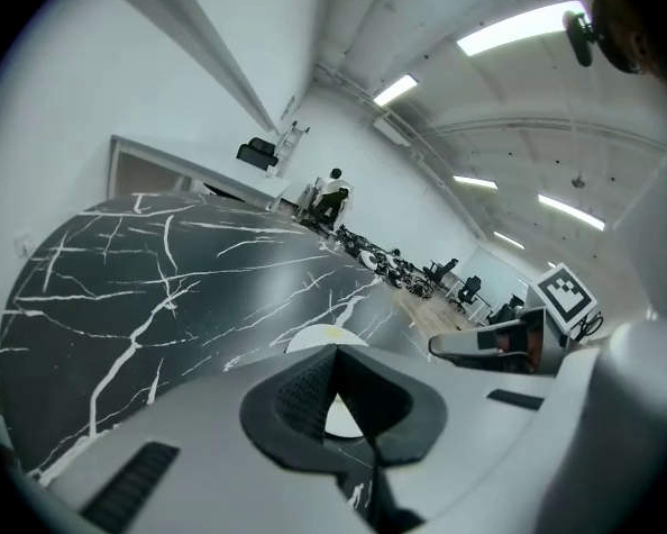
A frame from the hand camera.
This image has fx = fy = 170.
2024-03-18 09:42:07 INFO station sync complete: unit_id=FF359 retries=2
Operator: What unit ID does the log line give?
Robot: FF359
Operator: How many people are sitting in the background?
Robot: One
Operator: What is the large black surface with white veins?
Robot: A marble-patterned tabletop
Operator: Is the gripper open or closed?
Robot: Open
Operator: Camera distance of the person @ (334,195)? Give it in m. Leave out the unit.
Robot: 2.59
